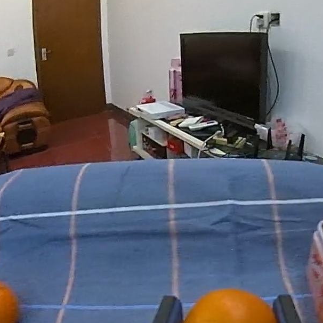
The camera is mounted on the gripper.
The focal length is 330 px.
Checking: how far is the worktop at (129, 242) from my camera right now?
269 millimeters
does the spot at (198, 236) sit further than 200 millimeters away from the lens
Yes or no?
Yes
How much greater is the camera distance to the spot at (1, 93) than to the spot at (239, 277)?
3049 millimeters
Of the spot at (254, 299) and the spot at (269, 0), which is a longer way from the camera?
The spot at (269, 0)
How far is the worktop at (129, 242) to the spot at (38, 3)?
4213 millimeters
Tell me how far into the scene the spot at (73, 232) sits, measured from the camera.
278 millimeters
